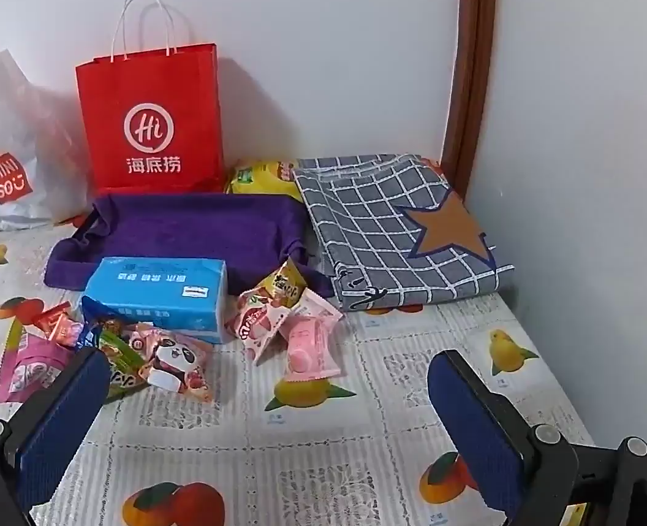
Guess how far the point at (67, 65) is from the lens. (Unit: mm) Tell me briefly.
Estimated at 499 mm.
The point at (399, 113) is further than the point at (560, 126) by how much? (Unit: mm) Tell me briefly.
Around 234 mm deeper.
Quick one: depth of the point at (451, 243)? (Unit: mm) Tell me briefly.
Its depth is about 531 mm.
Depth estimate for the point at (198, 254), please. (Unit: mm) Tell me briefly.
About 510 mm.
